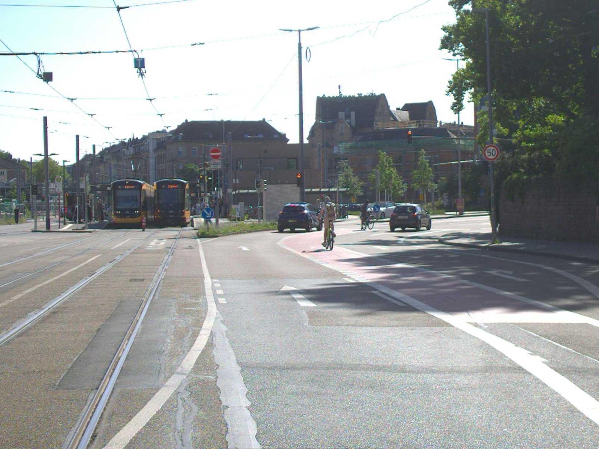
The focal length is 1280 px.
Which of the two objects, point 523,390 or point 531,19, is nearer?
point 523,390

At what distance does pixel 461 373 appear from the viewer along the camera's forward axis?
38.7ft

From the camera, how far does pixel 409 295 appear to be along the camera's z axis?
68.7 ft

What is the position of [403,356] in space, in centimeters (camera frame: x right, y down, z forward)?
(105, 133, 1303)

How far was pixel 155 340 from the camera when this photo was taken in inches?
560

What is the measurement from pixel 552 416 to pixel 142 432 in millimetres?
3068

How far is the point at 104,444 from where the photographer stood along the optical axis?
26.7 feet

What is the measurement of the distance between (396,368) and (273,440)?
394cm

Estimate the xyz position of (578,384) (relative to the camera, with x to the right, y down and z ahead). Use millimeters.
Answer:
(2436, 1382, 11204)

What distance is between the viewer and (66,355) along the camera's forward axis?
13.0 metres

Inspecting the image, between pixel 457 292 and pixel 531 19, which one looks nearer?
pixel 457 292

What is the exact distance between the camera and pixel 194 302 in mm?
19806

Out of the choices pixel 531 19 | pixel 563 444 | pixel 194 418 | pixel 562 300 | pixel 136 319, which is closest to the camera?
pixel 563 444

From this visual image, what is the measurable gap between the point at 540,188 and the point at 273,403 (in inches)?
1650

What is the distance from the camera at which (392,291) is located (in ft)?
72.0

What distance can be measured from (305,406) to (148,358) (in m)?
3.32

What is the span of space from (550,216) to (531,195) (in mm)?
2653

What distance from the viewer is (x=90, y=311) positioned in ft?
61.3

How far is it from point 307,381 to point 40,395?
7.55 ft

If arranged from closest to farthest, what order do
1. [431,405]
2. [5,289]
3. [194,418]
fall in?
[194,418] < [431,405] < [5,289]

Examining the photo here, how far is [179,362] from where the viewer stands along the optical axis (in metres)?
12.1

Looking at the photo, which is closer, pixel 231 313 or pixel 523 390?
pixel 523 390

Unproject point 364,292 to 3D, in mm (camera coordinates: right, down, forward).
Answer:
(1092, 1134, 21637)
